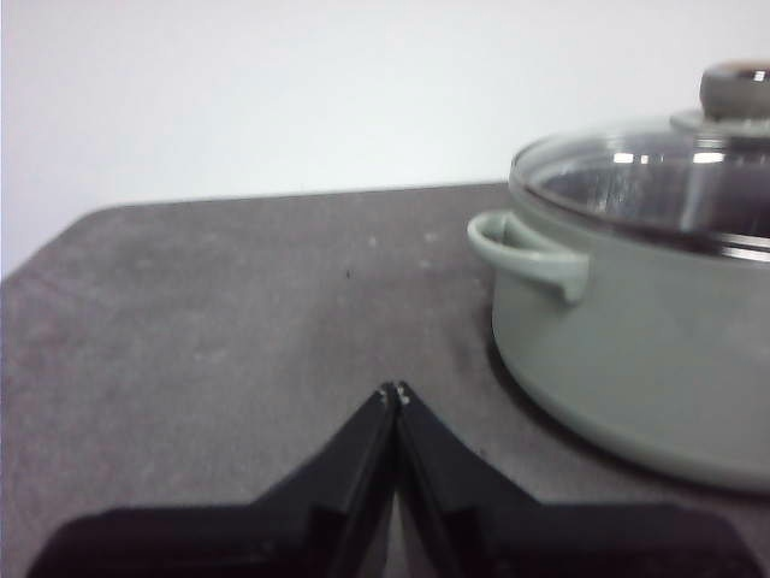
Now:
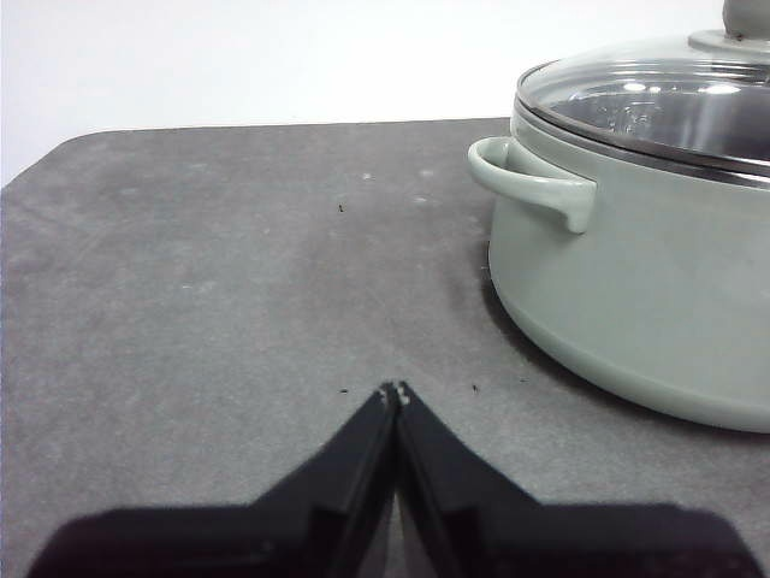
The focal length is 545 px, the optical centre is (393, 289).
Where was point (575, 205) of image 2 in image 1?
[570, 278]
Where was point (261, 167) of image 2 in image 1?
[271, 236]
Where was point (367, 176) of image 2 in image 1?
[374, 242]
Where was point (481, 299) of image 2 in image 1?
[487, 361]
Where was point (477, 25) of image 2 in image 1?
[474, 98]
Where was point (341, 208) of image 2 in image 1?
[348, 274]
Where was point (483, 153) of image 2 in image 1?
[481, 229]
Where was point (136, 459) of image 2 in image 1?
hidden
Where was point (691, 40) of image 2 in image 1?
[672, 120]
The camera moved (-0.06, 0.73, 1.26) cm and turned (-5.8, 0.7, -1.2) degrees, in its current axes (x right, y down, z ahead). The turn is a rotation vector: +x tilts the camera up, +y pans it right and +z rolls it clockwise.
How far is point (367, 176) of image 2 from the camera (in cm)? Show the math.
Same point in image 1: (374, 242)
Lens distortion: small
Corrected for the turn = (374, 242) rotated by (5.8, -0.7, 1.2) degrees = (369, 185)
Shift in y = 185 - 176 = 9 px, too small to triangulate
Depth ≈ 58.9 cm
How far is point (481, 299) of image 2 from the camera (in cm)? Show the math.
Same point in image 1: (487, 361)
Lens distortion: small
Corrected for the turn = (487, 361) rotated by (5.8, -0.7, 1.2) degrees = (478, 307)
Shift in y = 307 - 299 = 8 px, too small to triangulate
Depth ≈ 38.5 cm
